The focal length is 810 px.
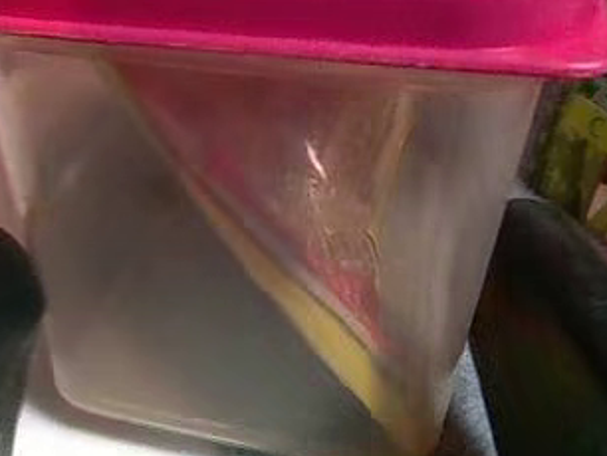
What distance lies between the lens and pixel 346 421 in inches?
3.96

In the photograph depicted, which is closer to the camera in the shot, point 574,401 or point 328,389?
point 574,401

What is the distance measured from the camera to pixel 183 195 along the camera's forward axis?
0.286ft

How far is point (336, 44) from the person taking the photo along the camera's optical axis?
0.07 metres

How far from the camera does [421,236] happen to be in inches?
3.32

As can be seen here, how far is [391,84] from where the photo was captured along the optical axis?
74 mm

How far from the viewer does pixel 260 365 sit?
9.9 centimetres

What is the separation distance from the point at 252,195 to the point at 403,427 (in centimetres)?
3.5

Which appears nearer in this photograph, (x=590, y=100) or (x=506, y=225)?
(x=506, y=225)

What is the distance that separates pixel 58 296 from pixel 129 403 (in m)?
0.02

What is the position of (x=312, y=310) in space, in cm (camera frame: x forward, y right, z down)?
(9.3, 0.1, 0.9)

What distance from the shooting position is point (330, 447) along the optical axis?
10.2cm

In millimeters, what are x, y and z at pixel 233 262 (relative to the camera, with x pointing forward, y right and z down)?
(91, -8, 4)

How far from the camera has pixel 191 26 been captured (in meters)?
0.07

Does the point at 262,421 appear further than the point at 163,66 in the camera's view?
Yes

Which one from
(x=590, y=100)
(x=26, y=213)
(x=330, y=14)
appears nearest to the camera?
(x=330, y=14)

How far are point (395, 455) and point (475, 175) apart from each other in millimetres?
39

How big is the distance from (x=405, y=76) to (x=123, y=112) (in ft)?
0.09

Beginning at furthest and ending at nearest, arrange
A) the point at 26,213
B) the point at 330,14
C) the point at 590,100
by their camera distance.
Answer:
the point at 590,100 → the point at 26,213 → the point at 330,14

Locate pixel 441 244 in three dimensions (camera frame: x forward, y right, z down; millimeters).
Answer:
(84, 14, 2)

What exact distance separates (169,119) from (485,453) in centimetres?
5.8

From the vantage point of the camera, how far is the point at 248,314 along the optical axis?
0.10 m

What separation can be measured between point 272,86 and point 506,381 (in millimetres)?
42
